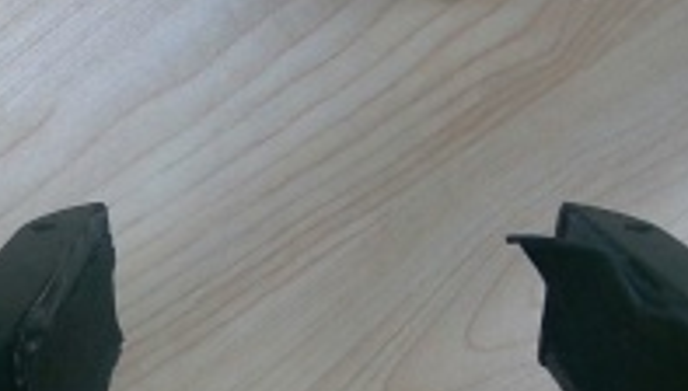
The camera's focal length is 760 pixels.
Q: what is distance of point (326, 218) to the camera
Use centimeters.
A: Somewhere near 22.3 centimeters.
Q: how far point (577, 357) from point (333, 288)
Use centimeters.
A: It's about 12.5 centimeters.
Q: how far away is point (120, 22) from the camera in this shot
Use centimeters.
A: I'd estimate 22.9 centimeters.
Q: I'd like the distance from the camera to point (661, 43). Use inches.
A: 8.9 inches.
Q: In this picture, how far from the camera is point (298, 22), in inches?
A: 9.0 inches, roughly.
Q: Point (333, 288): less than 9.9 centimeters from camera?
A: No.
